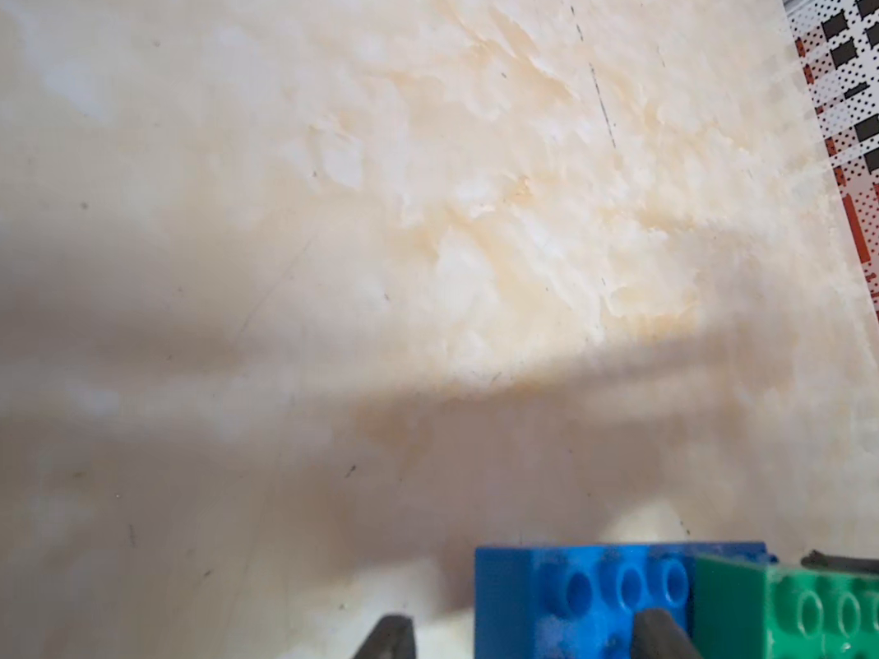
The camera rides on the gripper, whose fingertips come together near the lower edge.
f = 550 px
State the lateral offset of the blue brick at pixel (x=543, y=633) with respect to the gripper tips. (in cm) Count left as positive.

-0.4

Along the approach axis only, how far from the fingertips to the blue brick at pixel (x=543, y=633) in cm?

0.5

